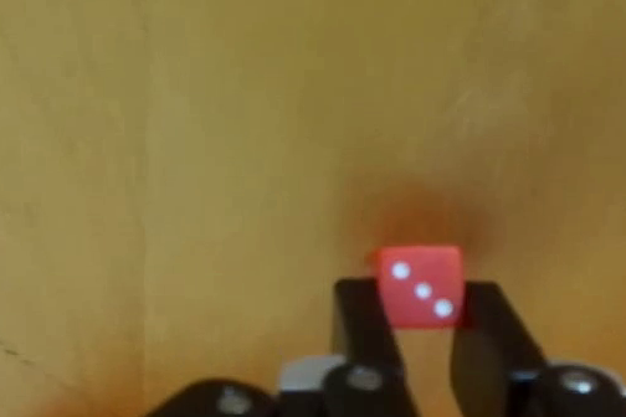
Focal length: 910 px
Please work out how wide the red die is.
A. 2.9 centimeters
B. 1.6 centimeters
B
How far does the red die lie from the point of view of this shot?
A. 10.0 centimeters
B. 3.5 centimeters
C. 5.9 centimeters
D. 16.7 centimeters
D
